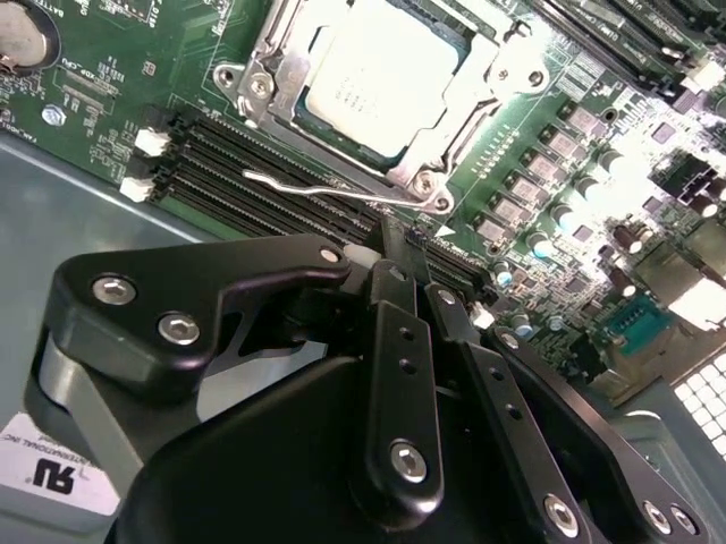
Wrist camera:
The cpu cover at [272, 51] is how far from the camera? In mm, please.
149 mm or so.

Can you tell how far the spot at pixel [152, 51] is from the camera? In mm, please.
Estimated at 156 mm.

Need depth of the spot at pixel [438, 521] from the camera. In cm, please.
The camera is 6.4 cm from the spot at pixel [438, 521].

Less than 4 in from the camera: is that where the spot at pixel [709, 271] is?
No.

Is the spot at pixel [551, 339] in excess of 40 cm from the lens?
No.

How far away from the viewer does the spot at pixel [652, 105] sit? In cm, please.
Close to 16.0 cm.

